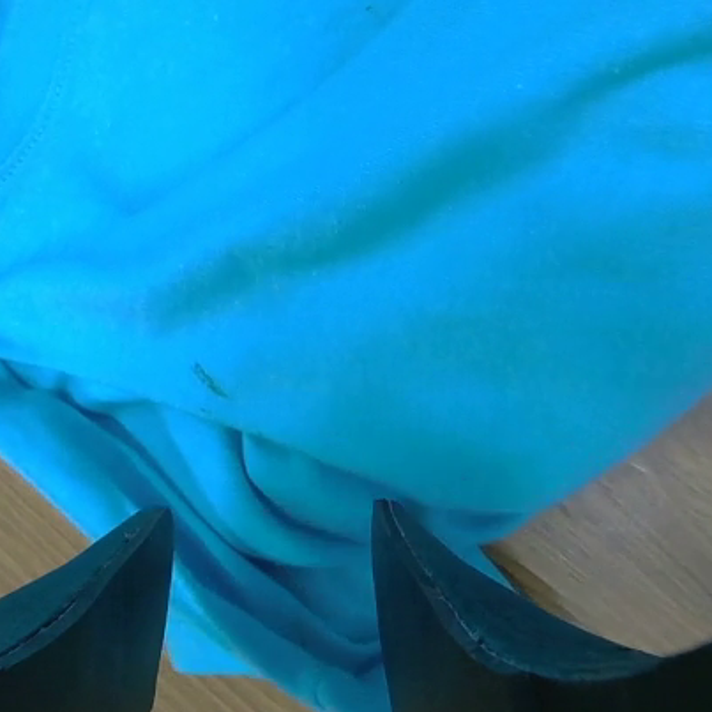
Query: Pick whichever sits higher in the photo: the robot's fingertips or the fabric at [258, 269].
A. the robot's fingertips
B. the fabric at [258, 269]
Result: B
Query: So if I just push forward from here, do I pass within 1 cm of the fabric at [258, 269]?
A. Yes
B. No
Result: B
